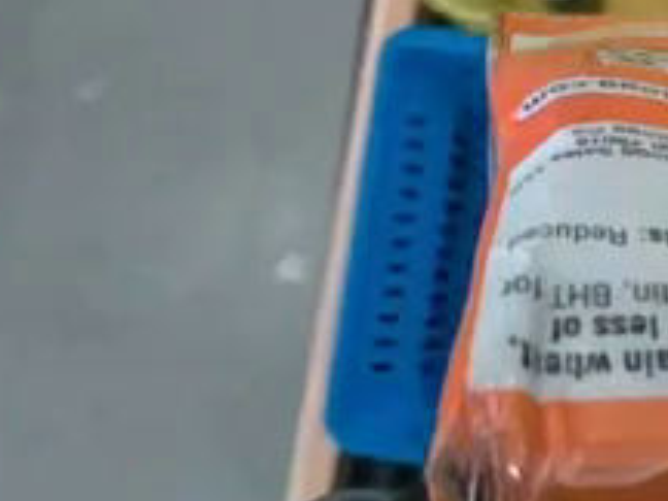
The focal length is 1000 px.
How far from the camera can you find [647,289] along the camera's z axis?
6.4cm

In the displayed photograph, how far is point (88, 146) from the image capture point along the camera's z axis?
1.417 meters

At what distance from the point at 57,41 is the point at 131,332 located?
0.404m

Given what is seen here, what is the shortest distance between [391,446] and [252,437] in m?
1.031

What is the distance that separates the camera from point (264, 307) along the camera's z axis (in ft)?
4.206

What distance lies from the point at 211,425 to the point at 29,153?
0.450 metres

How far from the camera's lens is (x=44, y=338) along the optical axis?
4.666 ft

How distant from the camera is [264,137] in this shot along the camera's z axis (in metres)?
1.302

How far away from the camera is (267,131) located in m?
1.300

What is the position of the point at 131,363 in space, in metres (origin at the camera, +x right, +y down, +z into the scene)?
(-0.244, 0.144, 1.359)

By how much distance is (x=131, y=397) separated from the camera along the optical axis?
135.5 cm

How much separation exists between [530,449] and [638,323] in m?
0.012

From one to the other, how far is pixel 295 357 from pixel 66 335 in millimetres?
328

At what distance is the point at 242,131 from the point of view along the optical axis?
1316mm

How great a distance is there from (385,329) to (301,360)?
981mm

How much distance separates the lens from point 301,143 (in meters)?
1.278

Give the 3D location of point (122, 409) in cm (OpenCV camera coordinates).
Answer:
(-25.5, 20.3, 136.0)

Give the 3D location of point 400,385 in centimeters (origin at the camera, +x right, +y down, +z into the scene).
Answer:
(1.9, 3.7, 27.7)
